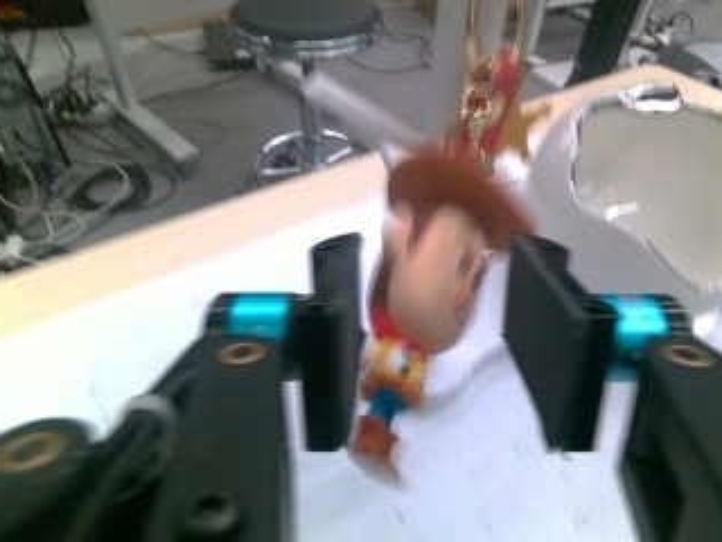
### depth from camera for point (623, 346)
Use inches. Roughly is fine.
3 inches.

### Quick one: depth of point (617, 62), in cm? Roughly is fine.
124 centimetres.

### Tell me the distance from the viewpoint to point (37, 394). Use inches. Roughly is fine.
10 inches.

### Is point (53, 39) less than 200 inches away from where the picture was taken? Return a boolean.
True

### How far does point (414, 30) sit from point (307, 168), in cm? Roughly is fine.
146 centimetres.

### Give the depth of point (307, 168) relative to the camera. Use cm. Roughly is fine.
134 centimetres.

